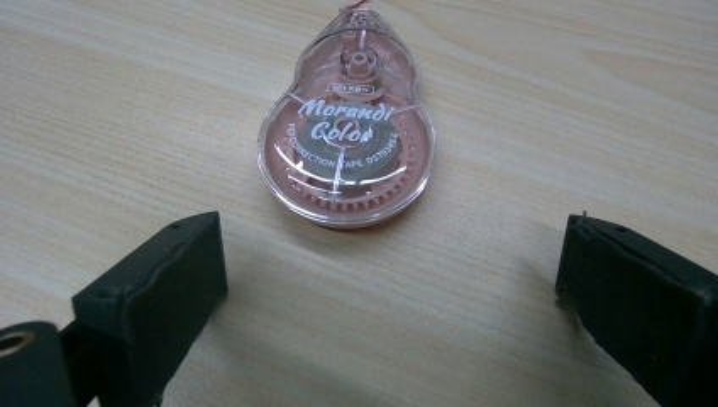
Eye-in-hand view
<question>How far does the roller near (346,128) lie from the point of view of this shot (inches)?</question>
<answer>around 4.1 in</answer>
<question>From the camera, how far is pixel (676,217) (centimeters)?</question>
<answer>around 11.0 cm</answer>
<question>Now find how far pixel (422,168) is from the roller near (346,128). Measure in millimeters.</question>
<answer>around 26 mm</answer>
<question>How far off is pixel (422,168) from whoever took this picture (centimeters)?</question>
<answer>around 10.9 cm</answer>
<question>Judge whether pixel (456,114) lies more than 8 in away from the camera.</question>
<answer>no</answer>
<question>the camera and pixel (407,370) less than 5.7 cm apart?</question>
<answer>no</answer>
